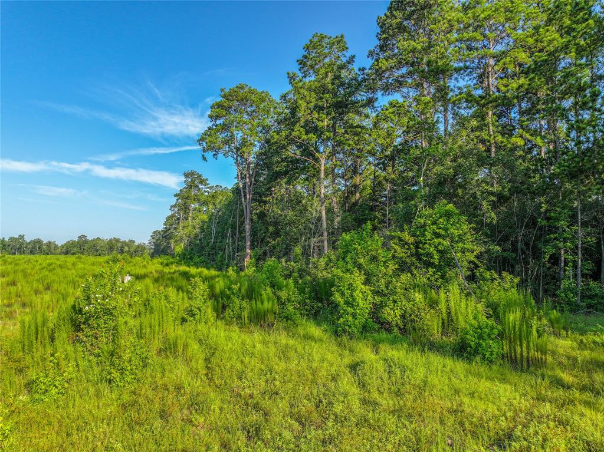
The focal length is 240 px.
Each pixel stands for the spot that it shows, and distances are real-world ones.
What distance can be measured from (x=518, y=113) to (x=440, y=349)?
18.5m

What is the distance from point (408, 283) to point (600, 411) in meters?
3.66

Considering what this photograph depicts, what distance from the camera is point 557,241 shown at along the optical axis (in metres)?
8.70

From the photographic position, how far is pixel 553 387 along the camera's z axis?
343cm

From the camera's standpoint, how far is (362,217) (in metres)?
19.5

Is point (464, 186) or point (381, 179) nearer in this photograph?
point (464, 186)

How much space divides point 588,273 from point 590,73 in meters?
7.15

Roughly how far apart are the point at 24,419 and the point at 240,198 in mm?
26079

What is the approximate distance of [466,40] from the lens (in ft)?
41.0

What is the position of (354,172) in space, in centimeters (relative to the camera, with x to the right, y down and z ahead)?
(483, -491, 2259)

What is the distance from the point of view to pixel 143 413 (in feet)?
9.44

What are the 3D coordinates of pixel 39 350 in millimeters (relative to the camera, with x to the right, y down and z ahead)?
(-3871, 1846, 3607)

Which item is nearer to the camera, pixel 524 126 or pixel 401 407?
pixel 401 407

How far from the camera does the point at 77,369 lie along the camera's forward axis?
11.6 ft

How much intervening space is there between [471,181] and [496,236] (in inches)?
112

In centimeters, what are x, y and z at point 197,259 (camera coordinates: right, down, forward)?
(-970, 306, 2264)

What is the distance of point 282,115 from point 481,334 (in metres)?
19.9

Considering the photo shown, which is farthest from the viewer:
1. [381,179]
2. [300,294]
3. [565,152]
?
[381,179]

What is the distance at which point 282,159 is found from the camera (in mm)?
19438

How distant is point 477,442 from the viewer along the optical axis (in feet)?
8.30

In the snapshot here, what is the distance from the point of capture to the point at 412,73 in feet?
49.5

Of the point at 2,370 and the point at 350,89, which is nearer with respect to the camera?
the point at 2,370

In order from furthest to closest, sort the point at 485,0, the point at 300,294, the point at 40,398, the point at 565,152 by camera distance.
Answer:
the point at 485,0, the point at 565,152, the point at 300,294, the point at 40,398
